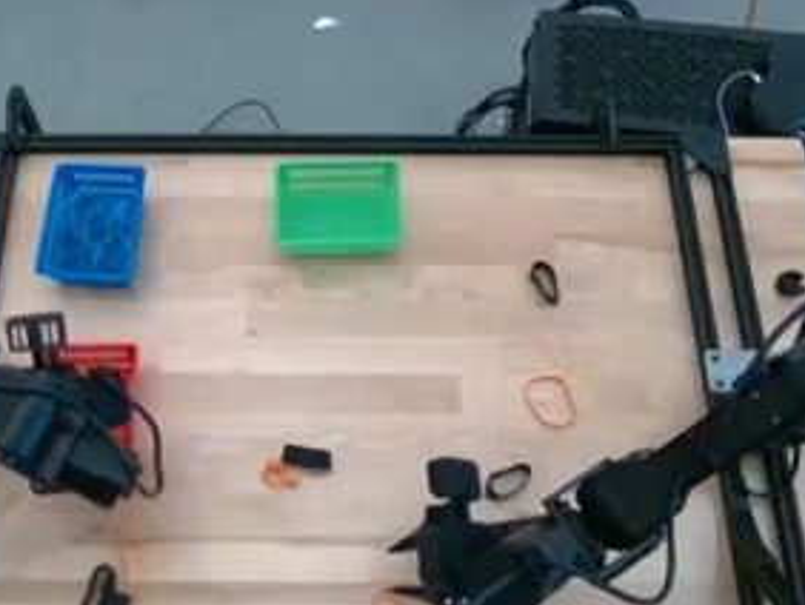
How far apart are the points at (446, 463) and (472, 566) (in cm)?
10.4
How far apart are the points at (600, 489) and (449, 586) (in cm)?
15.2
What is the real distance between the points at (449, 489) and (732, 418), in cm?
26.9
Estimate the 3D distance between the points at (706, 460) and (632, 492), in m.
0.07
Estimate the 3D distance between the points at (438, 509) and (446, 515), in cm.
1.3
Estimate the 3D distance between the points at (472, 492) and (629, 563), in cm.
17.3
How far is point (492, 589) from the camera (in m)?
0.72
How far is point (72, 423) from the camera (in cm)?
78.3
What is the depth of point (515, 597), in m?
0.71
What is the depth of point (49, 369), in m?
0.90
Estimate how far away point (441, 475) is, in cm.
85.5
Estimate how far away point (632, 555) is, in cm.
73.2
